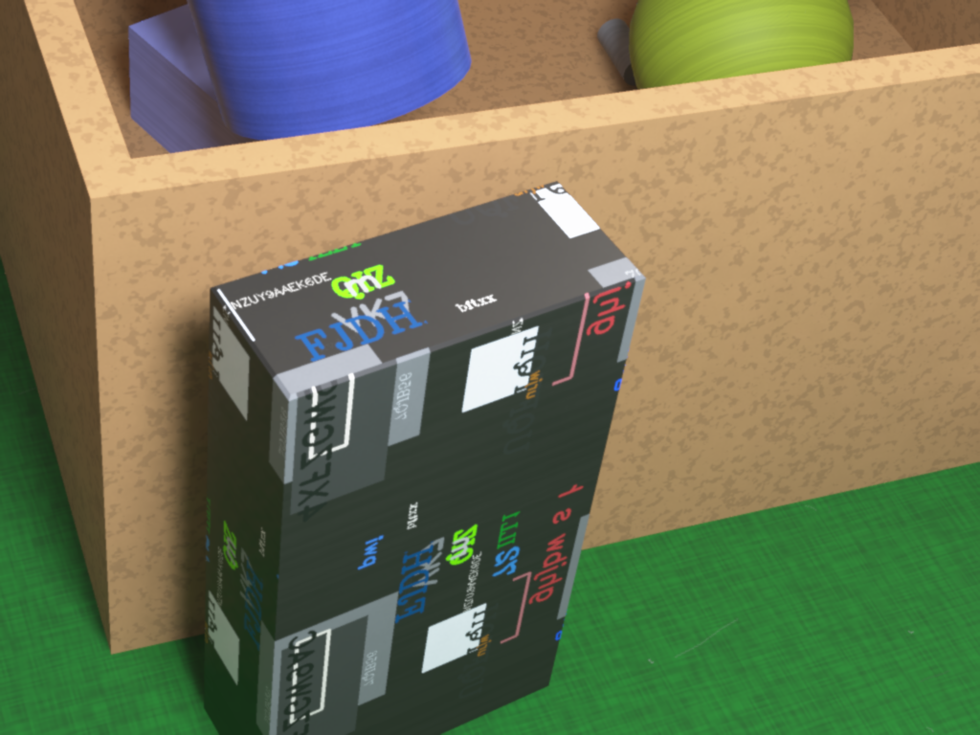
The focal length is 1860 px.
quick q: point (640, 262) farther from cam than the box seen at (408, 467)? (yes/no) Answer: Yes.
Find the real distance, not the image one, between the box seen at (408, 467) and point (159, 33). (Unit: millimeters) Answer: ~297 mm.
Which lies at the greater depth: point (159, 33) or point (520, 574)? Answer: Point (159, 33).
